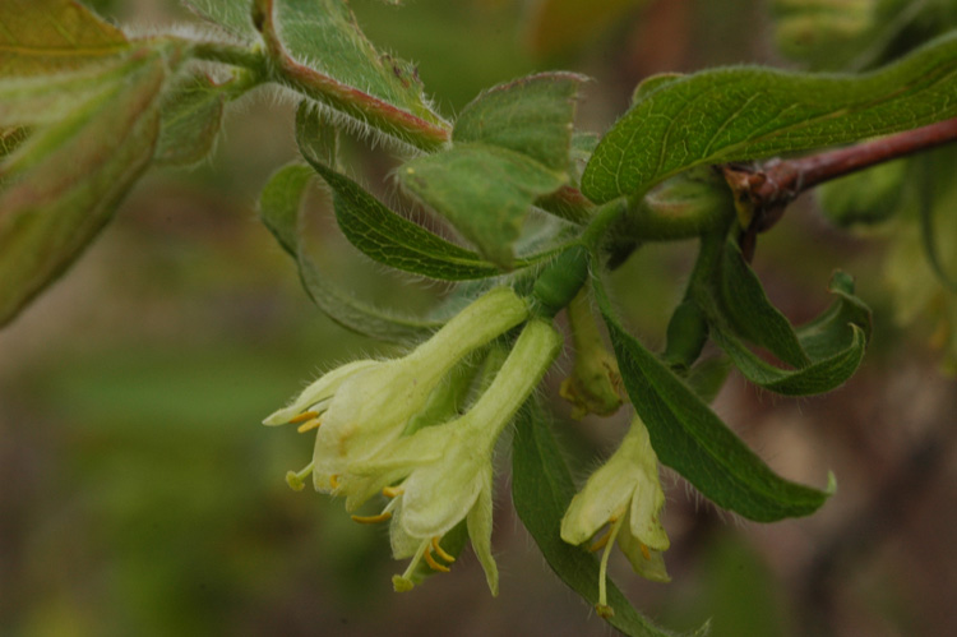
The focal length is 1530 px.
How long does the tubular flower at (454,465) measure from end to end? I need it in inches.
0.8 in
